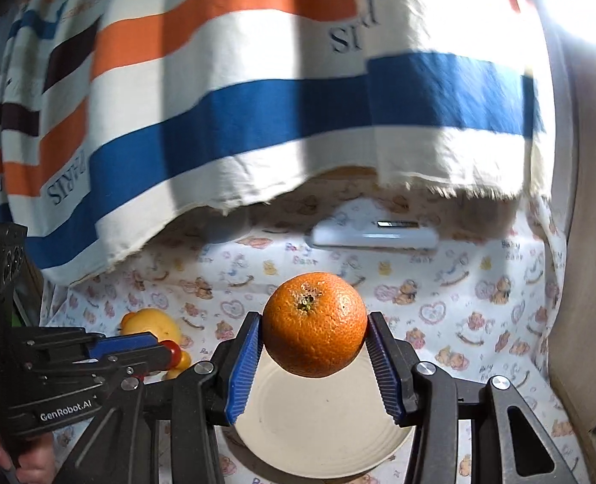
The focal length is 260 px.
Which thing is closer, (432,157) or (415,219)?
(432,157)

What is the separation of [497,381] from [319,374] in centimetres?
7.4

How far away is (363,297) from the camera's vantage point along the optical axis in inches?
11.96

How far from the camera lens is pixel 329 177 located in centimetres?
39.8

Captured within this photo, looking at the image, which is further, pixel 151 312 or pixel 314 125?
pixel 151 312

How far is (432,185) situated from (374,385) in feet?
0.714

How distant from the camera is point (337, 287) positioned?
11.4cm

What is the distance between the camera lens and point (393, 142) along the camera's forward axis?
0.656 feet

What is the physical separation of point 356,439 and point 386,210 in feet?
0.959

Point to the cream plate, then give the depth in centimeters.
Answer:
(315,440), 20.1 centimeters

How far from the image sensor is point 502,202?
0.774 ft

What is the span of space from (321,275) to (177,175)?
221mm

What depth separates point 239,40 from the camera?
17.9cm

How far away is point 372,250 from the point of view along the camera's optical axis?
0.278m

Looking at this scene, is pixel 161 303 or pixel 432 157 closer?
pixel 432 157

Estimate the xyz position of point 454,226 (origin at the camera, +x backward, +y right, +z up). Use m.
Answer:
(-0.299, 0.205, 0.022)

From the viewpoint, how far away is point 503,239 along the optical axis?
251mm

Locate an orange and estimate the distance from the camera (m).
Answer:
(315, 325), 0.102 m

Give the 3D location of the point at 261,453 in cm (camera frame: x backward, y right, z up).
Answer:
(-17.6, -3.7, -18.8)
